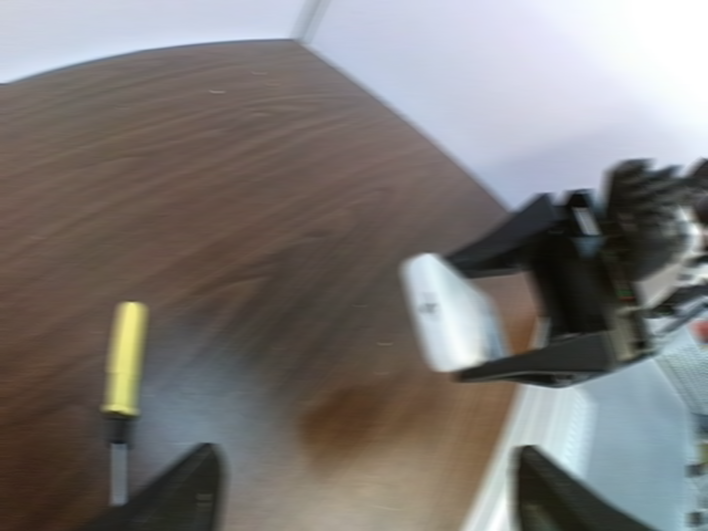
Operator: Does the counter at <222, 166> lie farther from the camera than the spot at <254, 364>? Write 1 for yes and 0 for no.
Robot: 1
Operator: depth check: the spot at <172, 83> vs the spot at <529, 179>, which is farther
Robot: The spot at <529, 179>.
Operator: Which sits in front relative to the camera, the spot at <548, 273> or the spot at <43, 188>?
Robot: The spot at <548, 273>.
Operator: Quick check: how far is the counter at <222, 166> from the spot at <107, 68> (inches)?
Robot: About 10.5 in.
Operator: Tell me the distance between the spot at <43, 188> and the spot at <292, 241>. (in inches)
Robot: About 9.9 in.
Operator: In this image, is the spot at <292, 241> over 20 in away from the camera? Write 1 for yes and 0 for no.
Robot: 0
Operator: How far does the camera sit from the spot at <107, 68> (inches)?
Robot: About 14.8 in.
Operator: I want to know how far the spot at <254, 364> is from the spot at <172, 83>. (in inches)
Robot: About 15.9 in.
